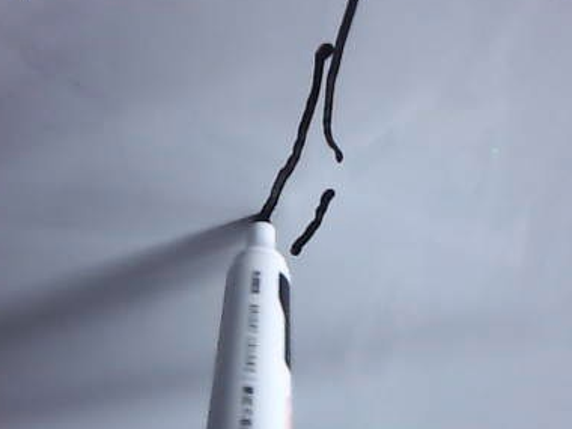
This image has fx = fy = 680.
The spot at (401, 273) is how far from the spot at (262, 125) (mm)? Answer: 52 millimetres
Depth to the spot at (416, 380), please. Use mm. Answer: 195 millimetres
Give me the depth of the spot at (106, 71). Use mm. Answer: 168 millimetres
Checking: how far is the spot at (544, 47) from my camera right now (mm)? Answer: 139 millimetres
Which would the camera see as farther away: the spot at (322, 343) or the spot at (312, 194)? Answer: The spot at (322, 343)
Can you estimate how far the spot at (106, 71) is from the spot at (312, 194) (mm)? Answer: 57 millimetres
